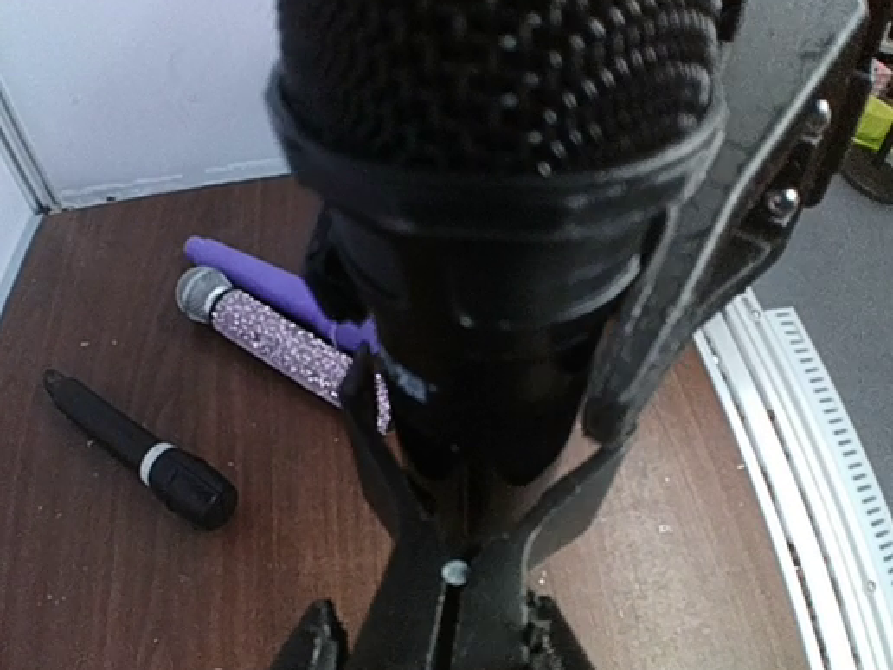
If the aim is to nudge the purple microphone near (210, 300) so it ends up nearer the black microphone near (495, 101), should the gripper contact the purple microphone near (210, 300) on its right or left side from the camera's perspective?
Answer: left
If the purple microphone near (210, 300) were stacked directly on top of the black microphone near (495, 101), which way would the purple microphone near (210, 300) have to shift sideways in the image: right or left?
Answer: right
If you moved straight from the lens to each object at the same pace, which trip, to the purple microphone near (210, 300) or the black microphone near (495, 101), would be slower?
Answer: the purple microphone
